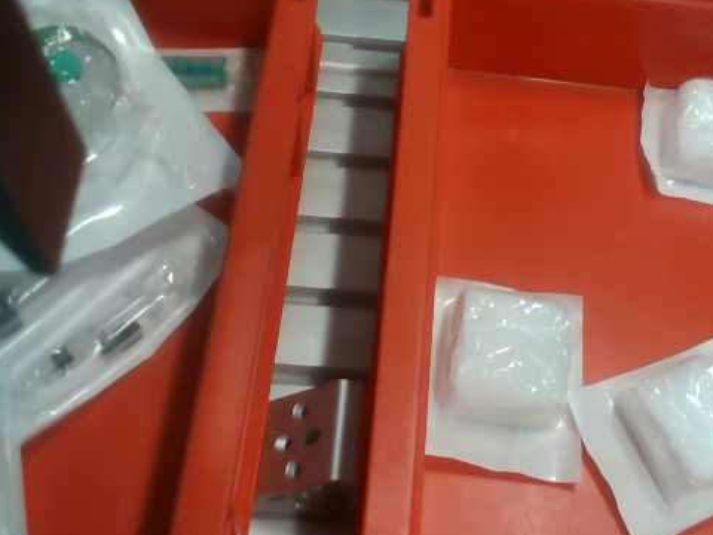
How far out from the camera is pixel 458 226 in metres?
0.433

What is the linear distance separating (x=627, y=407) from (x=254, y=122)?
7.64 inches

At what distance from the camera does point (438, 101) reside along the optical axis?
382 millimetres

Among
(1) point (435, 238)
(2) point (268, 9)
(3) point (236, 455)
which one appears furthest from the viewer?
(2) point (268, 9)

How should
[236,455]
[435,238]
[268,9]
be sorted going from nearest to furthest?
[236,455], [435,238], [268,9]

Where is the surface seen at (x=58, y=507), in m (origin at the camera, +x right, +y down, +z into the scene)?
(-0.114, 0.092, 0.355)

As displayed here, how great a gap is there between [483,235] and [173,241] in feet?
0.473

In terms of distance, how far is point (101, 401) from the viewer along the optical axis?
0.379 metres

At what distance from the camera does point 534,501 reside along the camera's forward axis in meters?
0.366

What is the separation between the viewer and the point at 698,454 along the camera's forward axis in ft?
1.153

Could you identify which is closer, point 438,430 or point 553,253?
point 438,430

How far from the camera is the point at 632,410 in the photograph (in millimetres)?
372

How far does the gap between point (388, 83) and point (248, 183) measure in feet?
0.507

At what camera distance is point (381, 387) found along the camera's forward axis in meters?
0.308

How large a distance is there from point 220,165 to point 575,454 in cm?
20.3

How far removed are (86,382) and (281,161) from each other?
121mm

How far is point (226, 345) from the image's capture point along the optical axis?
315mm

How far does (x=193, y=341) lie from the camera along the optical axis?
395mm

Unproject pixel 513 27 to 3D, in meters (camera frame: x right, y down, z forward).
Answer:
(0.079, -0.121, 0.457)

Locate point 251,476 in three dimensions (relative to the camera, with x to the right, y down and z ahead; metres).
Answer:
(-0.040, 0.081, 0.353)

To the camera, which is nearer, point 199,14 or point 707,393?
point 707,393

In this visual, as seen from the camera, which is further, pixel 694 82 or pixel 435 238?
pixel 694 82

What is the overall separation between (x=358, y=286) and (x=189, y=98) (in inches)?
4.77
